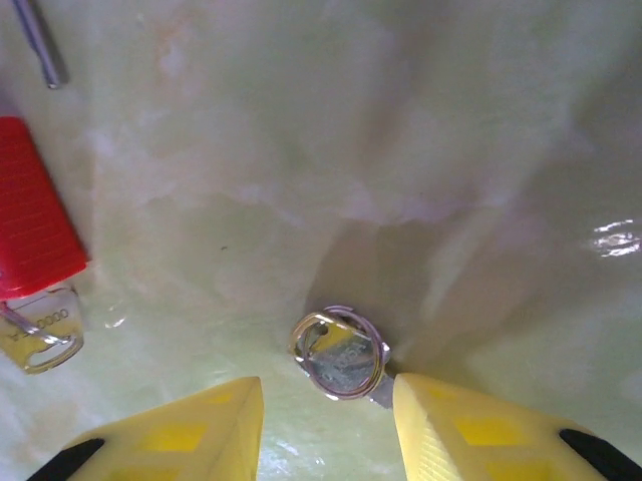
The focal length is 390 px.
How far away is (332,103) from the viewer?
7.5 cm

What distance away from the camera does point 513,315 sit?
0.260ft

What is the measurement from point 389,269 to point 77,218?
0.296 feet

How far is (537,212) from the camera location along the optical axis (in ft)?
0.23

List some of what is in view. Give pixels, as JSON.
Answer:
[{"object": "loose metal ring", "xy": [339, 353]}]

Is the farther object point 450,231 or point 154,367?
point 154,367

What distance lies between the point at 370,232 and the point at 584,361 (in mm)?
50

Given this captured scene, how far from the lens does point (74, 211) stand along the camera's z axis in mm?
111

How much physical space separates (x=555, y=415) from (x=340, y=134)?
7.6 cm

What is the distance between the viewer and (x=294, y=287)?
95mm

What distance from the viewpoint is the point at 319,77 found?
74 mm

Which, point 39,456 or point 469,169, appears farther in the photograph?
point 39,456

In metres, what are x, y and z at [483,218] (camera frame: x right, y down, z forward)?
(0.030, -0.004, 0.074)

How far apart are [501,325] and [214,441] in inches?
2.34

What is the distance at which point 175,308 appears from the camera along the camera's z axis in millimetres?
112

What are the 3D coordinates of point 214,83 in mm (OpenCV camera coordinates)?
(-23, -33, 82)

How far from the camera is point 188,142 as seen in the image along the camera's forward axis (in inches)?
3.53

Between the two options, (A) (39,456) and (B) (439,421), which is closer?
(B) (439,421)
